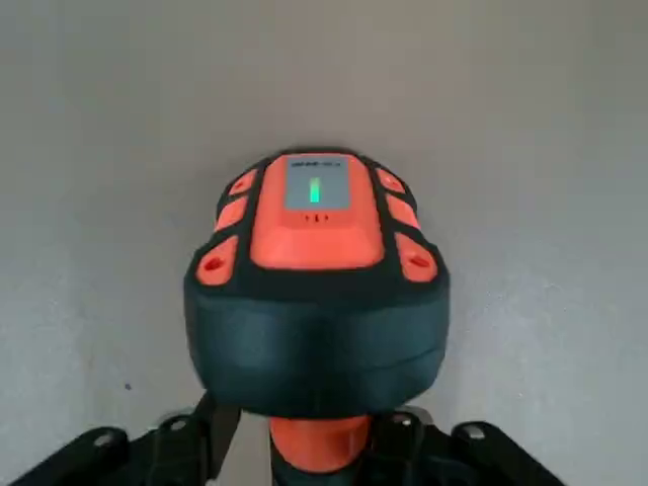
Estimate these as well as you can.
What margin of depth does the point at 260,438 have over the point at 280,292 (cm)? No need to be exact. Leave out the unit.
10
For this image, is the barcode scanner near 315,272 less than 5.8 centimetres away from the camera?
No
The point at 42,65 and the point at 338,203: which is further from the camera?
point at 42,65
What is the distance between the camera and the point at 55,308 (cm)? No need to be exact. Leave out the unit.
17
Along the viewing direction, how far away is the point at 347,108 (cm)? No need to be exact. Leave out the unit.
16
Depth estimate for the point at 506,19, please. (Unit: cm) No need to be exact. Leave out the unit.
15
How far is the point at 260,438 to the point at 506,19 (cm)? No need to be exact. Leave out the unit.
21
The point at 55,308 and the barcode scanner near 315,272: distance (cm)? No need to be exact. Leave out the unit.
14
